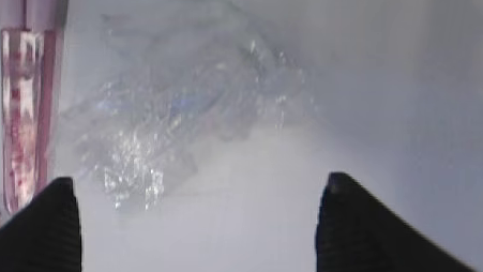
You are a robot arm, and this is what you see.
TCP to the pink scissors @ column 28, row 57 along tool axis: 0.074 m
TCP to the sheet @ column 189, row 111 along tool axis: 0.066 m
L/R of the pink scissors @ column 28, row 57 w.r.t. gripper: left
